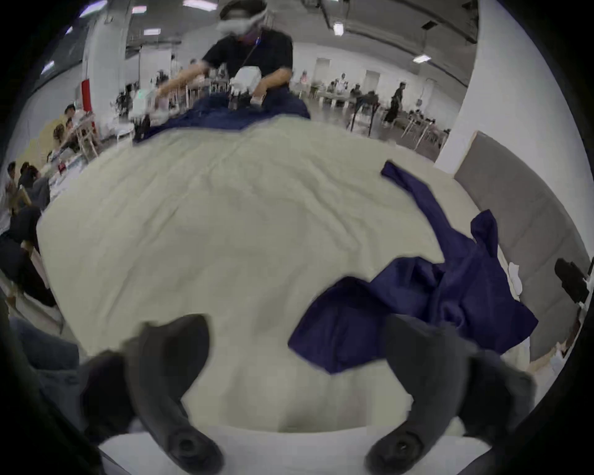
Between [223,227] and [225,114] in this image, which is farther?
[225,114]

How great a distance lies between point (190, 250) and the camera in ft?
0.745

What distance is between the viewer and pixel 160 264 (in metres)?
0.207

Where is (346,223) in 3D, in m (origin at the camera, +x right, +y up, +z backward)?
(0.084, 0.026, -0.291)

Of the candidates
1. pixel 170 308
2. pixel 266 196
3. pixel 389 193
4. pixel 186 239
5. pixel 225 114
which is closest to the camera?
pixel 170 308

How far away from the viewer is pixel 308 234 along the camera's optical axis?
0.870 feet

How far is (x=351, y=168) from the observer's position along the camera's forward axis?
1.421ft

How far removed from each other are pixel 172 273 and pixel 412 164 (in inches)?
33.56

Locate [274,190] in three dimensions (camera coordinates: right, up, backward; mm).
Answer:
(-43, 90, -320)

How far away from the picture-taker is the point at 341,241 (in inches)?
10.47

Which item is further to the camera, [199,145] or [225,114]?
[225,114]

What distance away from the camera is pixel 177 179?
31.9 cm

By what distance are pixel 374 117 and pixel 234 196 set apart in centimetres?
307.1

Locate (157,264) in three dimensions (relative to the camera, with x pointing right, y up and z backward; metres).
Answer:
(-0.206, -0.039, -0.205)

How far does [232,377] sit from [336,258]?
205 mm

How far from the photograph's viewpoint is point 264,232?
0.261 meters

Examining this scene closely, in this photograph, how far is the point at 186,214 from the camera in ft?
0.865

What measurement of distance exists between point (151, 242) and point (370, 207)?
0.408m

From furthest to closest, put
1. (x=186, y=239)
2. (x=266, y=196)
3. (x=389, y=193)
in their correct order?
(x=389, y=193)
(x=266, y=196)
(x=186, y=239)

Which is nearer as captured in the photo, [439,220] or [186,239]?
[186,239]

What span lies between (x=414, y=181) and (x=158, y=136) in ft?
3.133

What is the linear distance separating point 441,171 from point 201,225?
3.601 feet

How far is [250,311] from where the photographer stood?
0.194 meters
